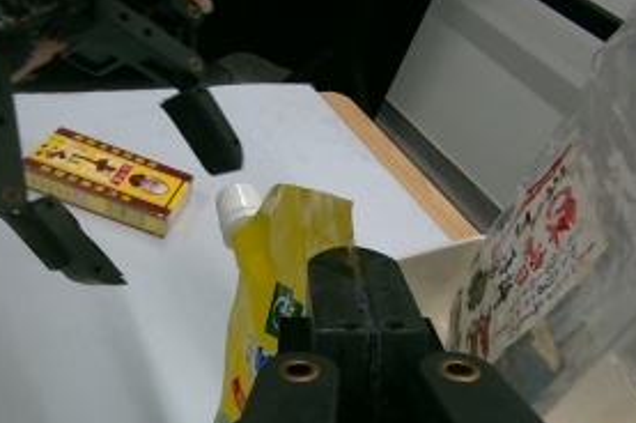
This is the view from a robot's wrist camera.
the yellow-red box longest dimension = 12cm
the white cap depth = 20cm
